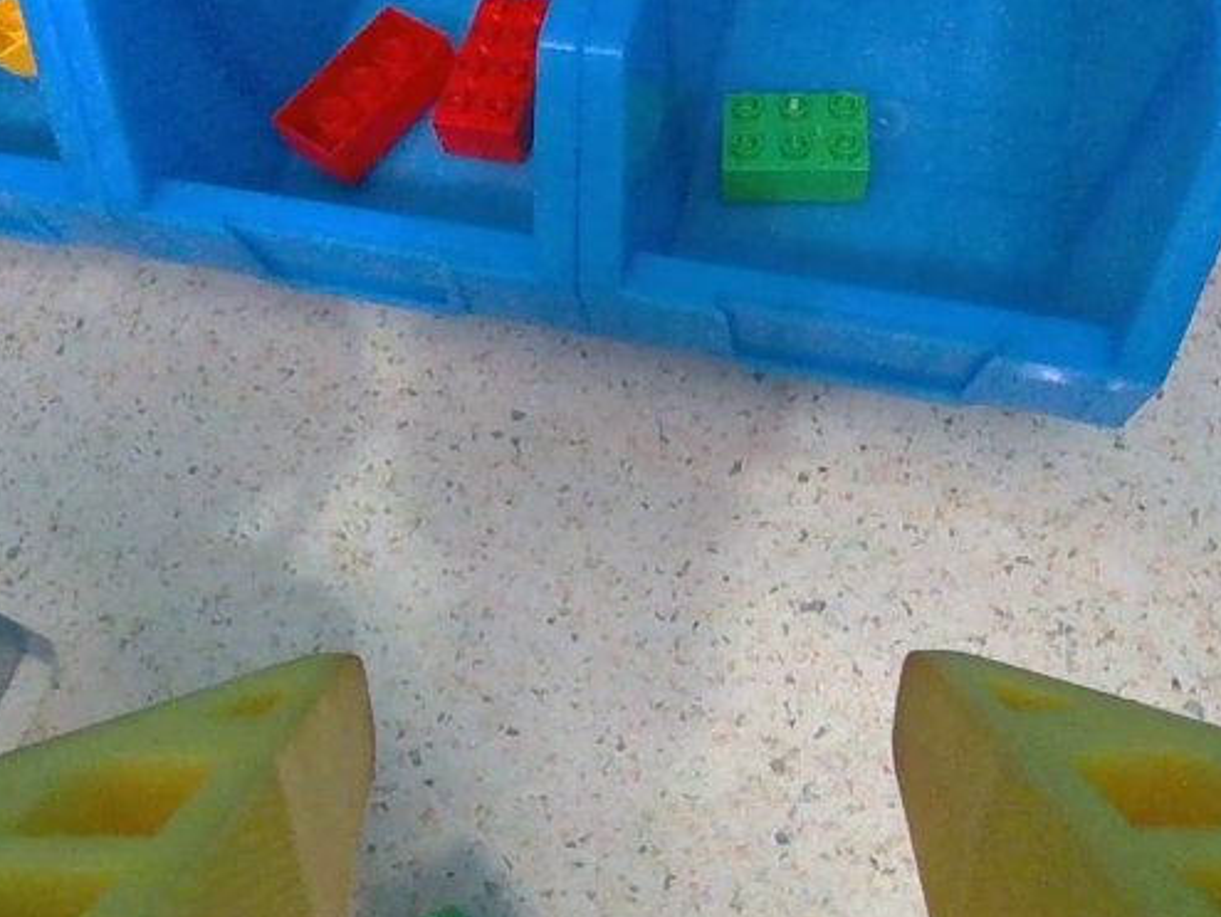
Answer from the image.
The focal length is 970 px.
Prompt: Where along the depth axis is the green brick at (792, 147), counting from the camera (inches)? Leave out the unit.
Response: 12.6

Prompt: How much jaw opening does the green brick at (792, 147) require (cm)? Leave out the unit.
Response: 4.7

